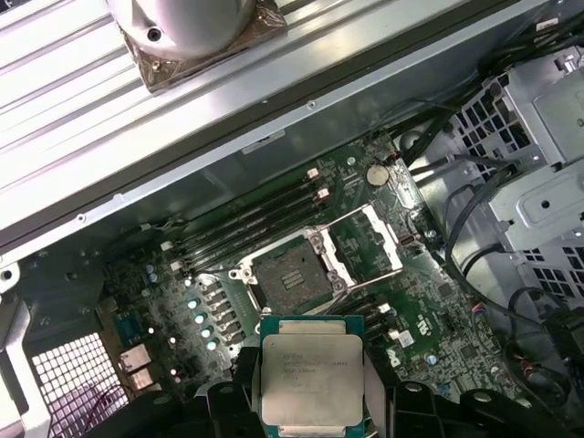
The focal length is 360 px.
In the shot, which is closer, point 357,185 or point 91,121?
point 357,185

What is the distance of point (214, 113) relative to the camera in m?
0.372

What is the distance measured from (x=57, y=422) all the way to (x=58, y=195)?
229 millimetres

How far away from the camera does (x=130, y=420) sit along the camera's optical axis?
0.317 ft

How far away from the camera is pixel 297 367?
15.1 centimetres

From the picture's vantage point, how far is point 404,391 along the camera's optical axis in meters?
0.112

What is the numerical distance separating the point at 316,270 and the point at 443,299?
0.396 ft

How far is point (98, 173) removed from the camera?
14.58 inches

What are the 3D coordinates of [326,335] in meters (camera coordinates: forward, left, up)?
(0.154, -0.016, -0.048)

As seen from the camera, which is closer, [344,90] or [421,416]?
[421,416]

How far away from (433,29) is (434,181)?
0.182 m

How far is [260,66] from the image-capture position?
1.231 feet

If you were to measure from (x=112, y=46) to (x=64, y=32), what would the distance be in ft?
0.178

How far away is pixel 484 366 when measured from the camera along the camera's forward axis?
0.326 m

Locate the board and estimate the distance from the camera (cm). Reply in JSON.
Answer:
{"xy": [438, 311], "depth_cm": 33.1}

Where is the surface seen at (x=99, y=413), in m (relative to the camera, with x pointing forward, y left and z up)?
(0.257, 0.136, -0.137)

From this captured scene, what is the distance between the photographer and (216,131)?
19.4 centimetres

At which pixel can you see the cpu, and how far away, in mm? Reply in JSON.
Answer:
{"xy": [310, 384], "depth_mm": 150}
